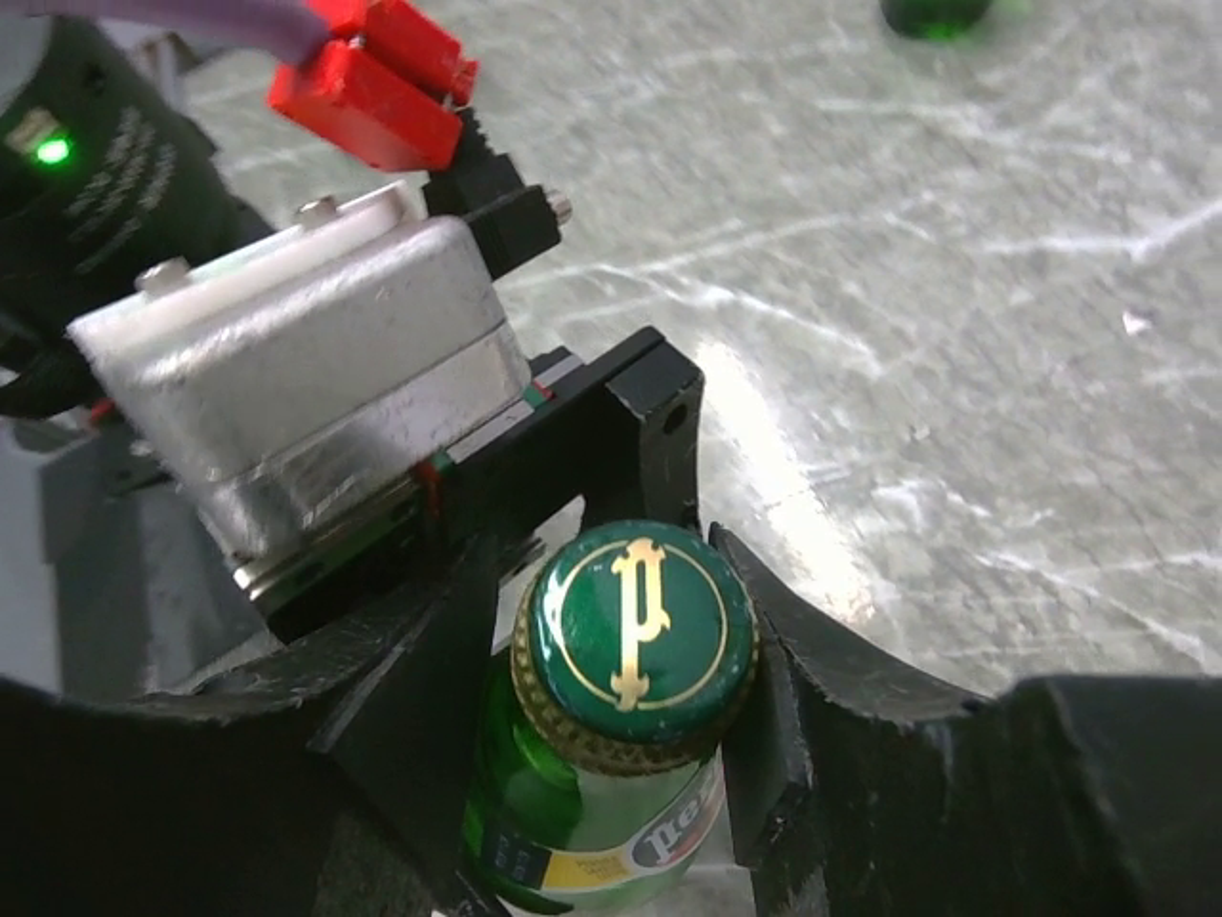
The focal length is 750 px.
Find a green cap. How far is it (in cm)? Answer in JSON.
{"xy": [634, 635], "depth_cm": 10.3}
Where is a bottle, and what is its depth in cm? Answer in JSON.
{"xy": [621, 677], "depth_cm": 10.0}
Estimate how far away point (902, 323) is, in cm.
35.0
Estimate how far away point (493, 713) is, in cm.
12.7
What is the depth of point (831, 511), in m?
0.326
